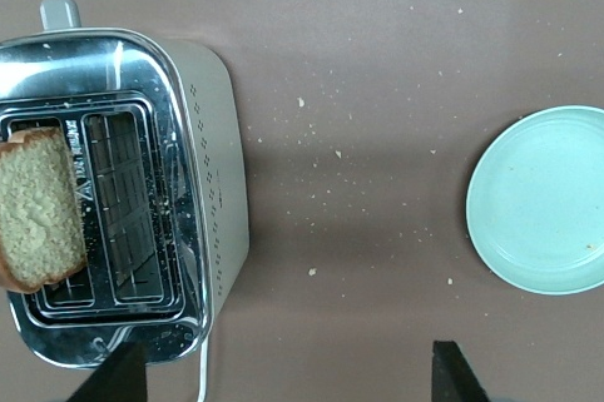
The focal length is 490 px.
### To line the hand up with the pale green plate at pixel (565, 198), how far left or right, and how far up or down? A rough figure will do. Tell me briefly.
The move is 27cm right and 0cm up.

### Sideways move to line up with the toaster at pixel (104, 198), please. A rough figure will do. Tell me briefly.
14cm left, approximately.

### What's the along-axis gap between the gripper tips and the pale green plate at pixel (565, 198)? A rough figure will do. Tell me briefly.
Still 34cm.

